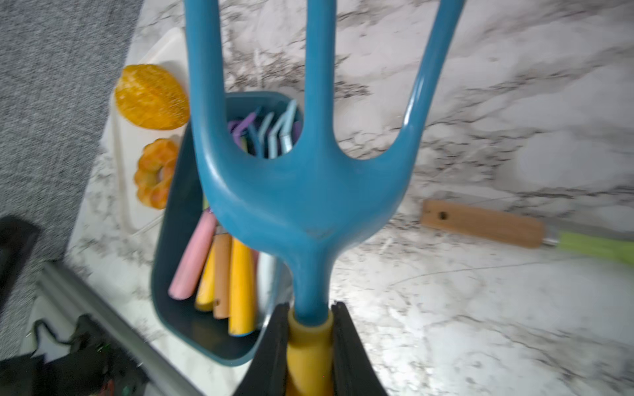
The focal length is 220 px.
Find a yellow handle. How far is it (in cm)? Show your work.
Location: (241, 275)
Edge pixels: (230, 286), (254, 287)
Size in the image = sqrt((254 - 230)**2 + (287 - 286)**2) = 24 px
Physical size ~ 2.5 cm
Distance = focal length * physical size / size in the image = 220 * 2.5 / 24 = 22.9 cm
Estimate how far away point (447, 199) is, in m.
0.21
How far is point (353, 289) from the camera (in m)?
0.23
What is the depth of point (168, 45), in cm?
43.9
